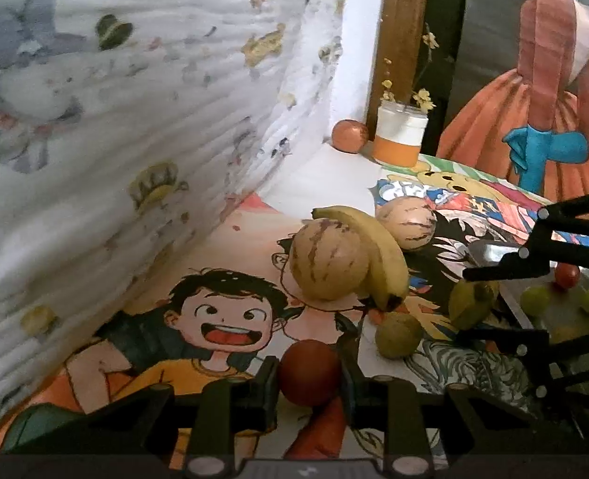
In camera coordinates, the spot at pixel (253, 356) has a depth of 18.1cm.
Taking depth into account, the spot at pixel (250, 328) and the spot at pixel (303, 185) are 25.0cm apart.
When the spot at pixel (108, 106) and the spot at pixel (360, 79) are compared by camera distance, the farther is the spot at pixel (360, 79).
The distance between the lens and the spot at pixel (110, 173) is 12.1cm.
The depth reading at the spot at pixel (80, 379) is 13.8cm.
